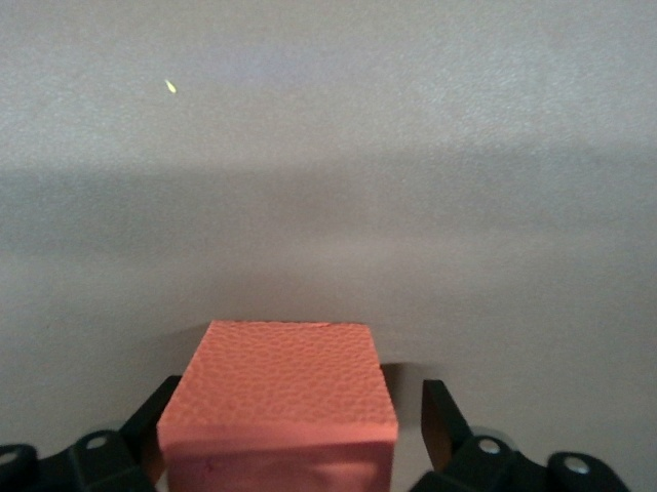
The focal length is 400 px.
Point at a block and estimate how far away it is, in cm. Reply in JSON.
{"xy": [279, 407], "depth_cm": 10.5}
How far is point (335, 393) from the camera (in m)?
0.111
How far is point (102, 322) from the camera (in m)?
0.146
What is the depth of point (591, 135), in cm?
14.0
